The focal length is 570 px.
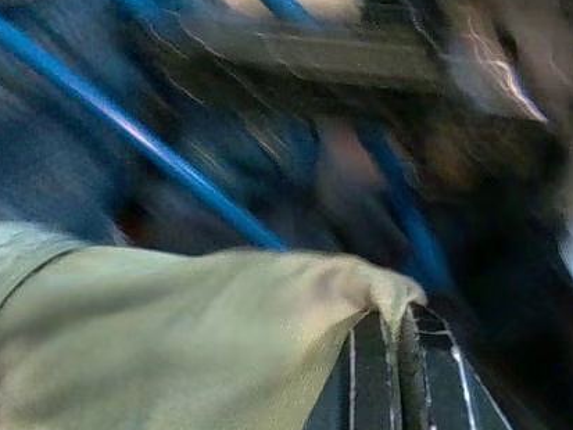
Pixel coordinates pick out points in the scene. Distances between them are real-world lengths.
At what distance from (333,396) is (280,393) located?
21 mm

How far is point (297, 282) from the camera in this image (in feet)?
0.346

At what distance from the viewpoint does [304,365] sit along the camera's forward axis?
9.5 cm

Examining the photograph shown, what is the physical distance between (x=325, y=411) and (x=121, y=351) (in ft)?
0.180

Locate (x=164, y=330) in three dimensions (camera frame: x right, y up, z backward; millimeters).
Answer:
(-23, -22, -110)

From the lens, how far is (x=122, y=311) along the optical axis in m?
0.116

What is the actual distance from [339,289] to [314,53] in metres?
0.047

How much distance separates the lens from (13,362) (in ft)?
0.398

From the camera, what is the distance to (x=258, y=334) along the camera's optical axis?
0.102 m

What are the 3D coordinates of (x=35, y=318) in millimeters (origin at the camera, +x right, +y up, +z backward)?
(-51, -21, -121)

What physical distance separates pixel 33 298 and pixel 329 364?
65mm

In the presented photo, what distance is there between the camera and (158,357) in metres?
0.108

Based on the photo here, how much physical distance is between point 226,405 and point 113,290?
37 mm

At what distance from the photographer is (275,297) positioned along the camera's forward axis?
105mm

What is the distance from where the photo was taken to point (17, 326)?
121 mm

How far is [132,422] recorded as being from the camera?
0.106 m

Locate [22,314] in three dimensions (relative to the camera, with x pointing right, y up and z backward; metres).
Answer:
(-0.053, -0.020, -0.121)
